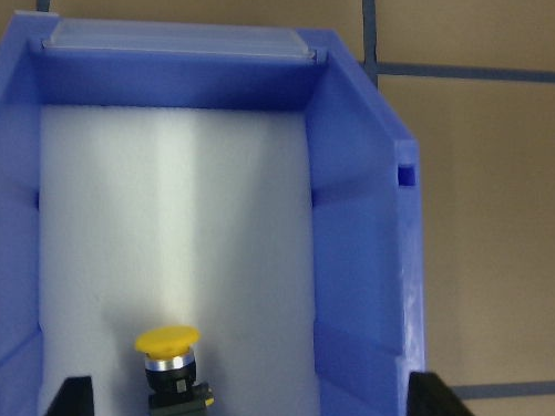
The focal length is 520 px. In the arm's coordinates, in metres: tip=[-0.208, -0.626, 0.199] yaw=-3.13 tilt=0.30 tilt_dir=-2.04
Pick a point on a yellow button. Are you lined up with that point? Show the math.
Yellow button: at (164, 343)
Where the gripper would land: (198, 339)
Offset right in the image ~ -0.020 m
Offset up in the image ~ -0.002 m
Image right, in the arm's axes = (cos(yaw), sin(yaw)) = (cos(-3.13), sin(-3.13)) = (-1.000, -0.012)
Image up, in the arm's axes = (-sin(yaw), cos(yaw)) = (0.012, -1.000)
Move = offset right * image right + offset up * image up = -0.020 * (-1.000, -0.012) + (-0.002) * (0.012, -1.000) = (0.020, 0.002) m
Goal = tip + move = (-0.208, -0.626) + (0.020, 0.002) = (-0.188, -0.624) m
Distance to move = sqrt(0.020**2 + 0.002**2) = 0.02010 m
Lined up (within 0.02 m)? 0.02010 >= 0.02, so no
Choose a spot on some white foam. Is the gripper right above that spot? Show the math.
White foam: at (176, 210)
Where the gripper would land: (198, 339)
Offset right in the image ~ -0.010 m
Offset up in the image ~ 0.077 m
Image right, in the arm's axes = (cos(yaw), sin(yaw)) = (cos(-3.13), sin(-3.13)) = (-1.000, -0.012)
Image up, in the arm's axes = (-sin(yaw), cos(yaw)) = (0.012, -1.000)
Move = offset right * image right + offset up * image up = -0.010 * (-1.000, -0.012) + 0.077 * (0.012, -1.000) = (0.011, -0.077) m
Goal = tip + move = (-0.208, -0.626) + (0.011, -0.077) = (-0.197, -0.703) m
Distance to move = sqrt(0.011**2 + (-0.077)**2) = 0.078 m
Lined up (within 0.02 m)? 0.078 >= 0.02, so no
